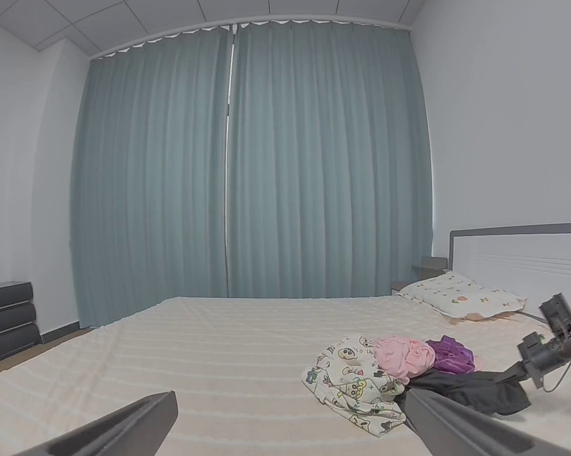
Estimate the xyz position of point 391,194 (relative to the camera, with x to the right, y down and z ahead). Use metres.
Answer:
(0.859, -0.294, 1.953)

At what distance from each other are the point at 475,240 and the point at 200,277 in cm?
200.4

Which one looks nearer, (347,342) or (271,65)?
(347,342)

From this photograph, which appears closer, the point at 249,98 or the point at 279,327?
the point at 279,327

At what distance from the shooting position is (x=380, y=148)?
1.968 metres

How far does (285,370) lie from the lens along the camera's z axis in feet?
1.949

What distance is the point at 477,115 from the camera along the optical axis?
1.301 m

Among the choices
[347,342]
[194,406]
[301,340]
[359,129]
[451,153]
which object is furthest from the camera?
[359,129]

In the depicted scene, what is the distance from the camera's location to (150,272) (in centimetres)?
197.3

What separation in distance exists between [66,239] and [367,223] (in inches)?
108.27

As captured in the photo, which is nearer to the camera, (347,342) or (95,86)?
(347,342)

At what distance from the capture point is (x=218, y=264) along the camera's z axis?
1.940 metres

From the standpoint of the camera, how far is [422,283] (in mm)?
1447

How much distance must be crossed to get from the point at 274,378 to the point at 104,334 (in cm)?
76.2

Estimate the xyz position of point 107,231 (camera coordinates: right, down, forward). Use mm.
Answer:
(-1628, -29, 2005)

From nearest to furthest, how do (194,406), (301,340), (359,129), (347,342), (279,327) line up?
(194,406)
(347,342)
(301,340)
(279,327)
(359,129)

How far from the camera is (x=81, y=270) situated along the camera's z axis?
1993 mm

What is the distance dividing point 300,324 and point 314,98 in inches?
71.47

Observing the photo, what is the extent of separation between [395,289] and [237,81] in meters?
2.193

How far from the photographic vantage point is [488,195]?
123.9 centimetres

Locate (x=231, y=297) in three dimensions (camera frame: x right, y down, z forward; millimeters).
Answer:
(-437, 549, 1913)

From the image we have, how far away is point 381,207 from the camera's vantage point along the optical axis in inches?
76.60

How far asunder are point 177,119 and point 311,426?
2346 millimetres
